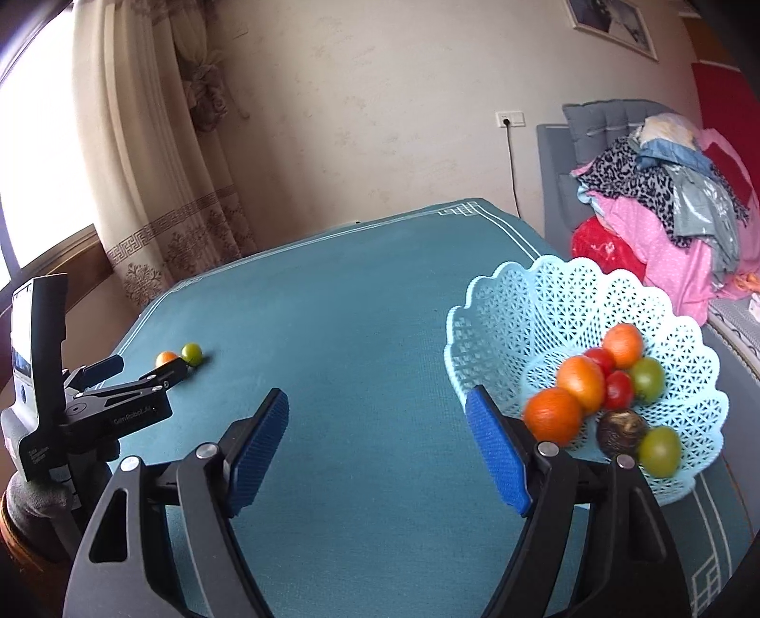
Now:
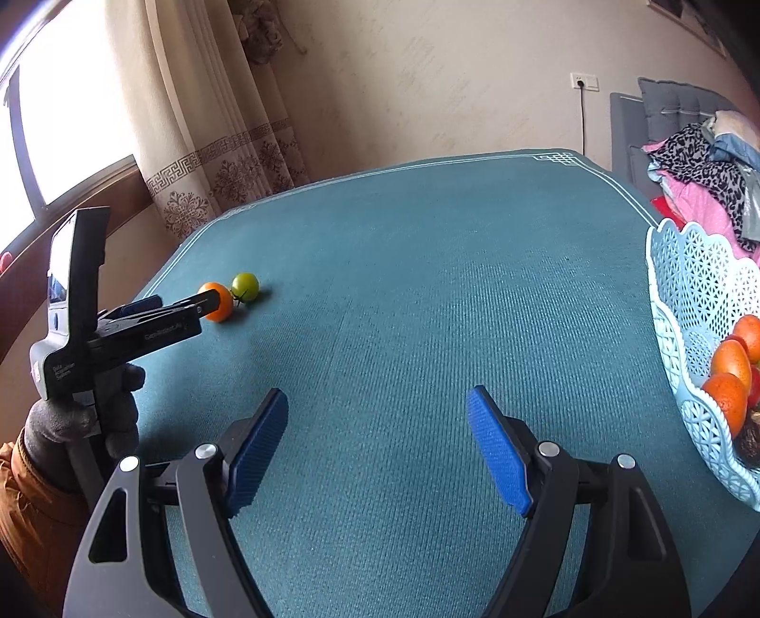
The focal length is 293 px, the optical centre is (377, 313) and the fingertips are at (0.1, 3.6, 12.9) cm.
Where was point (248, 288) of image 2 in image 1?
[194, 356]
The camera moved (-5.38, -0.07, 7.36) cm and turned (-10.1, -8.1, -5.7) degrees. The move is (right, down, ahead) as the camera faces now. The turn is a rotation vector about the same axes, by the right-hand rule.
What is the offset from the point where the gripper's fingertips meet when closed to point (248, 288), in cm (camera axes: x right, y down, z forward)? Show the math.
In image 1: (194, 356)
Lens distortion: too large to triangulate
Depth ≈ 26.3 cm
Right of the camera ≈ -12.4 cm
Down from the camera ≈ -2.4 cm
From the fingertips = (right, down, depth) - fingertips = (-12.4, -2.4, 26.3) - (0.1, 3.6, 12.9) = (-12.5, -6.0, 13.4) cm
Between the fingers? no
